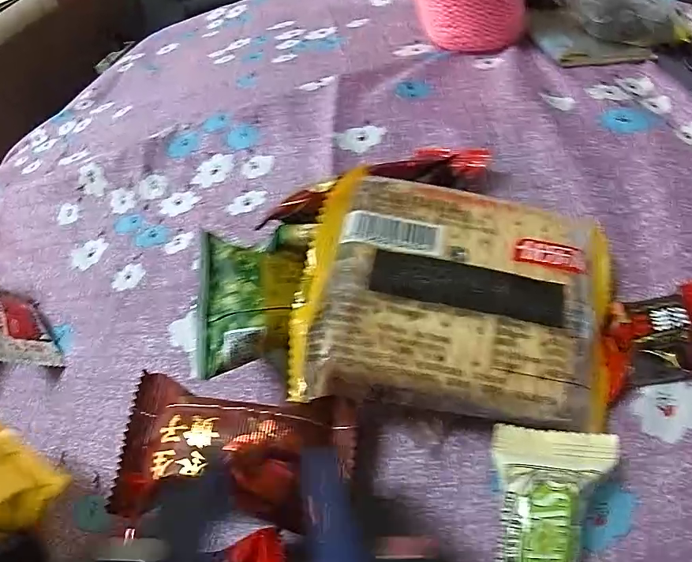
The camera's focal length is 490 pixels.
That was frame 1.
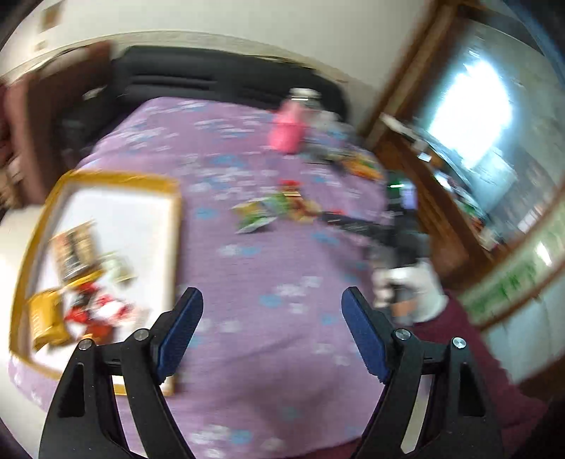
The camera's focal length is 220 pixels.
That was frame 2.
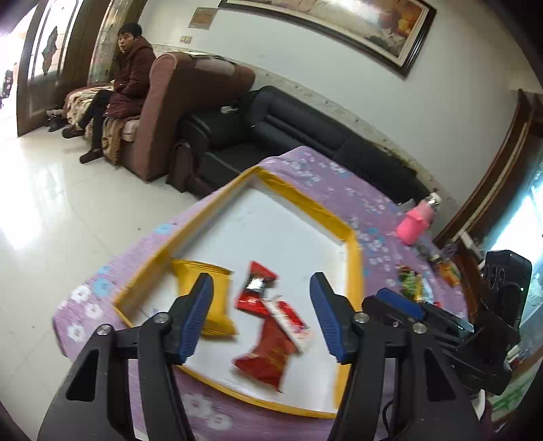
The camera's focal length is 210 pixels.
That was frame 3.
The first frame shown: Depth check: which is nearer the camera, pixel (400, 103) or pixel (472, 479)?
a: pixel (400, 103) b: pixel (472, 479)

b

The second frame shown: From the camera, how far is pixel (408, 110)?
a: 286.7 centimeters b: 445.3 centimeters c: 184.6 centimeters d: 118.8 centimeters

d

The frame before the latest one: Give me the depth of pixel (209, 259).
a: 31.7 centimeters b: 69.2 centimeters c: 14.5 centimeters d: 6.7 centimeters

a

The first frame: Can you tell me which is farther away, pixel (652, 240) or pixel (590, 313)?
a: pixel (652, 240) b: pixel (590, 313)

a

